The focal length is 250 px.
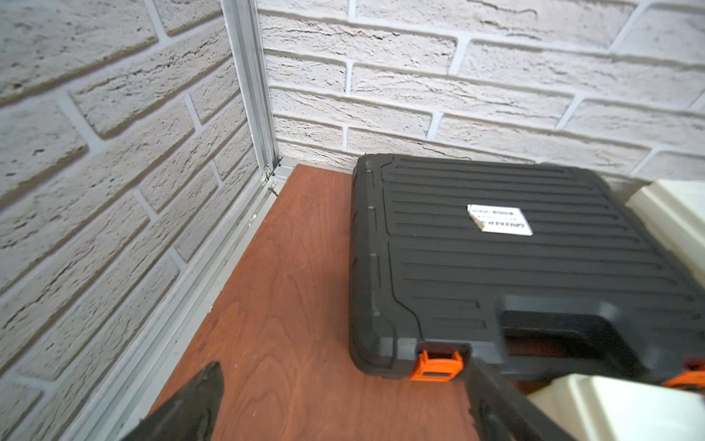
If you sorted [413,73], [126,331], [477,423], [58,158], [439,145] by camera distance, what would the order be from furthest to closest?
[439,145]
[413,73]
[126,331]
[58,158]
[477,423]

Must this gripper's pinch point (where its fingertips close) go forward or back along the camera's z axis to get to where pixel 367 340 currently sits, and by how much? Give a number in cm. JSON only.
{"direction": "forward", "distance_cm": 10.9}

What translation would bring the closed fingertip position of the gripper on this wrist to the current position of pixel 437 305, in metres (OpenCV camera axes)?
(0.079, 0.015, 0.121)

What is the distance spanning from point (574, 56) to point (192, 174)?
1.685 feet

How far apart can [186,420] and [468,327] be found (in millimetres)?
201

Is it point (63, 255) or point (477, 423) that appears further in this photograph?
point (63, 255)

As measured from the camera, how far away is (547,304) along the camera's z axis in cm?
22.7

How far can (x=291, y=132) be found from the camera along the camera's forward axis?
0.484 meters

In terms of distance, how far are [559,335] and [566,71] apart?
1.016 ft

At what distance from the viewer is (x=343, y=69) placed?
1.265 feet

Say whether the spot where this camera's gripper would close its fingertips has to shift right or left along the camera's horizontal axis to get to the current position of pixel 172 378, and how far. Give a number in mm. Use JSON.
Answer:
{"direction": "left", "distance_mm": 176}

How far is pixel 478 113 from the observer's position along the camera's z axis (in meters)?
0.379

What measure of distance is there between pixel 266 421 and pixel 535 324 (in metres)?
0.268

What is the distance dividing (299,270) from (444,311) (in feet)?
0.609

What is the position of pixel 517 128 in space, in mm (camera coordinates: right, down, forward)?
(259, -138, 377)

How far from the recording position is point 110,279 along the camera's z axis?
0.840 ft

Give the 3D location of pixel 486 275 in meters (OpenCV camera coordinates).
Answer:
(0.134, 0.045, 0.238)

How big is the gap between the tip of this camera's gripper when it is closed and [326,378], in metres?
0.180

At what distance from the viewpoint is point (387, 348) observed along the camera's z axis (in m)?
0.197

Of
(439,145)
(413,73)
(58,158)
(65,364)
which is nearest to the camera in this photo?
(58,158)

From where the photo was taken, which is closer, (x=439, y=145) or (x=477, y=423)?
(x=477, y=423)

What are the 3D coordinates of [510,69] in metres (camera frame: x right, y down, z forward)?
(0.222, -0.198, 0.336)

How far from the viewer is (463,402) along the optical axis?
0.786 feet

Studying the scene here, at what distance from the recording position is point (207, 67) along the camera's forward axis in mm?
318

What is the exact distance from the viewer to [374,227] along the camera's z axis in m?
0.266

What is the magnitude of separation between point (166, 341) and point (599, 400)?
0.401 meters

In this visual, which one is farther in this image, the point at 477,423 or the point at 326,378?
the point at 326,378
